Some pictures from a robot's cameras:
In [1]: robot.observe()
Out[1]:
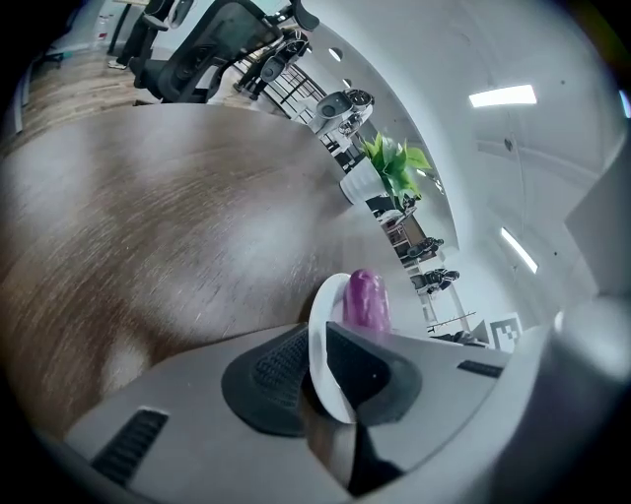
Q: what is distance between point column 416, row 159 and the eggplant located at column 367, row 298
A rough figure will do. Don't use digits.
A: four hundred twelve millimetres
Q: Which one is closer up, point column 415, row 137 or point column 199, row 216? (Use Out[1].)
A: point column 199, row 216
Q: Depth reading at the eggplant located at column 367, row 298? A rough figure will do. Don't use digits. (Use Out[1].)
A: one hundred thirty-seven millimetres
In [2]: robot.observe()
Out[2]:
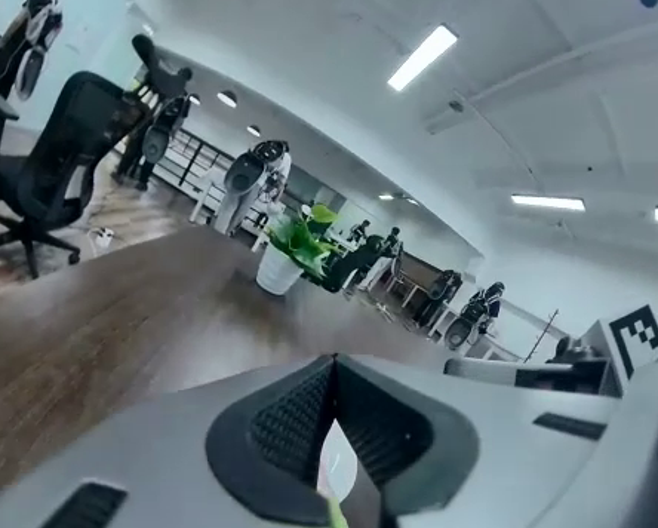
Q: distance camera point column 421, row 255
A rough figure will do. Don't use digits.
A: four thousand nine hundred ninety-four millimetres
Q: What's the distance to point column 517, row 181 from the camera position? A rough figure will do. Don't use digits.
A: three thousand one hundred sixty-eight millimetres
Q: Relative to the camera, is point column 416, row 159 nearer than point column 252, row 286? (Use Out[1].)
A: no
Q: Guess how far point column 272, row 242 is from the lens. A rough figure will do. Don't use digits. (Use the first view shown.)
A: one hundred twenty-four millimetres
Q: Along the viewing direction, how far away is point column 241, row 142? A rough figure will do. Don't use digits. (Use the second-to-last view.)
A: one hundred forty millimetres
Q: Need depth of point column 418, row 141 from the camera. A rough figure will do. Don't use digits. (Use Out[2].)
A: three thousand six hundred thirty-nine millimetres
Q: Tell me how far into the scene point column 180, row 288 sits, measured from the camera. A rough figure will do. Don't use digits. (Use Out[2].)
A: three hundred twenty millimetres
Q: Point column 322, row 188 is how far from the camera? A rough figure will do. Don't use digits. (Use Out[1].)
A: two hundred seventy-one millimetres
